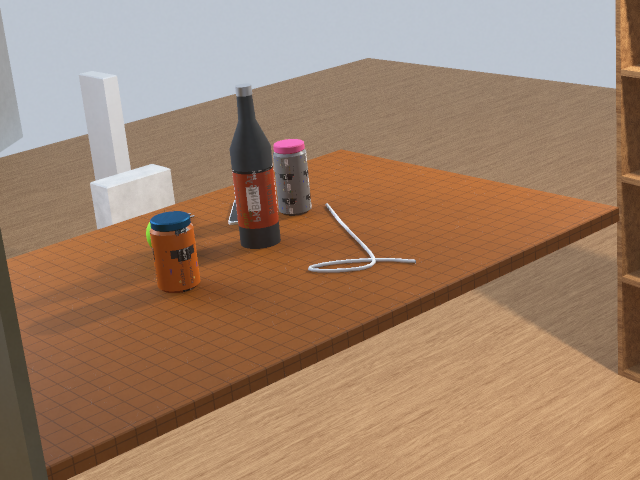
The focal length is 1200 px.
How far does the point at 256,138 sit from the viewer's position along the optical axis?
2169 millimetres

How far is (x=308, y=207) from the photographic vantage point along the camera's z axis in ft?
7.855

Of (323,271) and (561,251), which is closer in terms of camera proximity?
(323,271)

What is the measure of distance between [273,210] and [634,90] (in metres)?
1.539

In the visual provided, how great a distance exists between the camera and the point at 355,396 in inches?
143.94

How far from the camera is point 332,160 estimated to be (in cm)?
274.4

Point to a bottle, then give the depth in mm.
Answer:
[253,177], 2180 mm

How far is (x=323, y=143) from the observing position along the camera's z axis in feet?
21.230

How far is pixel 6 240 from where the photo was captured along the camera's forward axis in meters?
5.388

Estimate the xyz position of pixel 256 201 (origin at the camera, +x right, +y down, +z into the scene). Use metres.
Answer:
(-0.116, -0.071, 2.195)

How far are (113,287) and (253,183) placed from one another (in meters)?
0.315

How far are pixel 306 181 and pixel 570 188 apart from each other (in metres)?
3.203

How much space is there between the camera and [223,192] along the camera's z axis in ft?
8.479

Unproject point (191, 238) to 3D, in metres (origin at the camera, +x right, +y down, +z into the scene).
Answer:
(-0.218, -0.003, 2.038)

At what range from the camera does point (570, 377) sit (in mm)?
3647

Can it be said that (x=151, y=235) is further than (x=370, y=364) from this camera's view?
No

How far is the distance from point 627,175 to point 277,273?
1.637 meters

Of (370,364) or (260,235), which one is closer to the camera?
(260,235)
